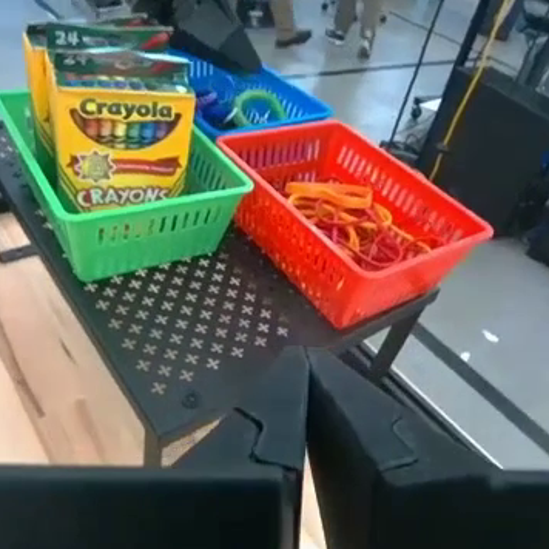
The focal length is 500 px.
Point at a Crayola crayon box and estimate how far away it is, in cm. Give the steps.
Position in the image: (122, 101)
Endpoints: (52, 131), (189, 126)
Apparent size = √((189 - 52)² + (131 - 126)²) = 137 px
Actual size ≈ 7.3 cm
Depth = focal length × actual size / apparent size = 500 × 7.3 / 137 = 26.6 cm
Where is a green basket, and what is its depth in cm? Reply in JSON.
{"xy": [122, 239], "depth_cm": 27.1}
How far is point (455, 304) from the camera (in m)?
1.915
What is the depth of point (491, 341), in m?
1.793
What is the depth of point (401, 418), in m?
0.071
